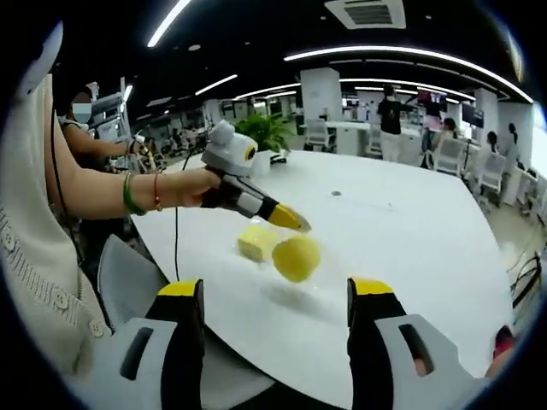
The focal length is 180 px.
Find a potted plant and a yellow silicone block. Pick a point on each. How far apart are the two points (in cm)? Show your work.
Potted plant: at (267, 130), depth ≈ 82.2 cm
Yellow silicone block: at (257, 243), depth ≈ 41.0 cm
Offset across the image ≈ 44.0 cm
Depth offset = 82.2 − 41.0 = 41.2 cm
Distance = √(offset across the image² + depth offset²) = √(44.0² + 41.2²) = 60.3 cm
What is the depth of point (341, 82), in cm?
459.4
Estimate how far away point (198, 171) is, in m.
0.256
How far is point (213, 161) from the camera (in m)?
0.256
